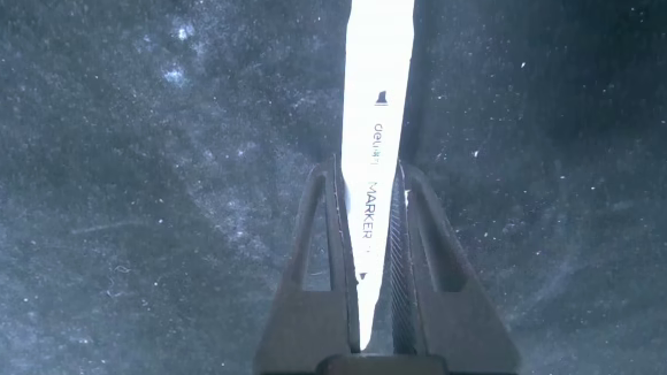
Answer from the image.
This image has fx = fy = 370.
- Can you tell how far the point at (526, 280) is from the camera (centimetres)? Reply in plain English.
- From the lens, the point at (526, 280) is about 13.2 cm away.
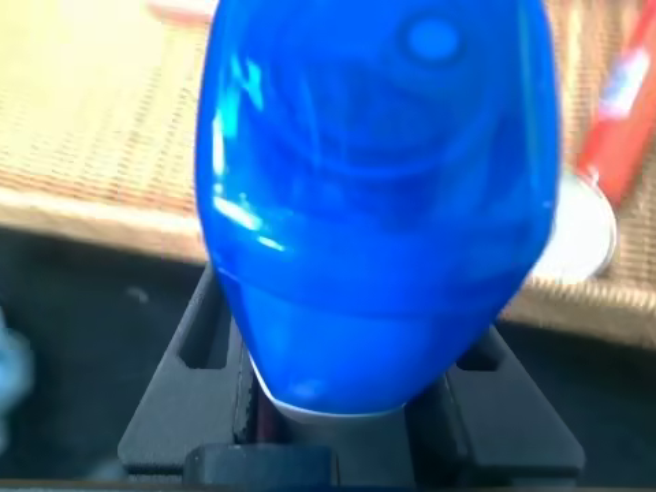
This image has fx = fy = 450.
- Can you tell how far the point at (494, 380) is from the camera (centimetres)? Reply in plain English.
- From the lens, the point at (494, 380) is about 8.6 cm away.
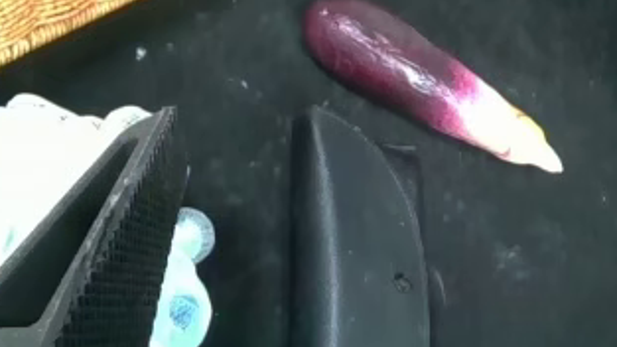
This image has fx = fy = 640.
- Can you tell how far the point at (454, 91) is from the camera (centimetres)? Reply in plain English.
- From the lens, the point at (454, 91) is about 34.2 cm away.
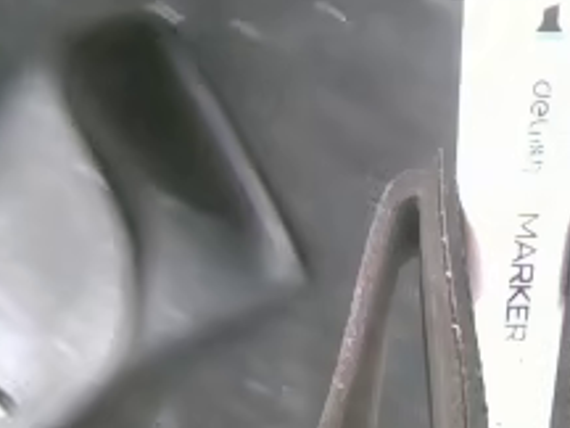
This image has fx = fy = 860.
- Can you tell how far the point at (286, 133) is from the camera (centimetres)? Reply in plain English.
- From the lens, the point at (286, 133) is about 19.9 cm away.
